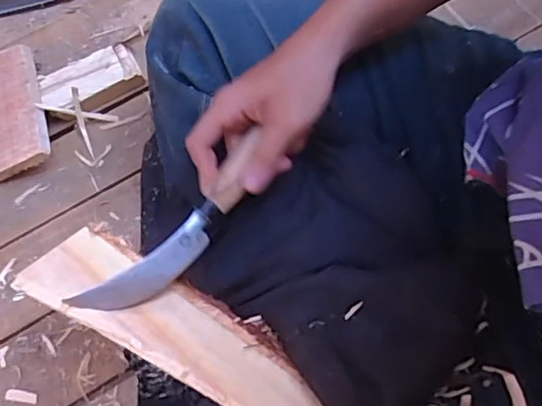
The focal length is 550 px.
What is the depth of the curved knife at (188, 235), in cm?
39.9
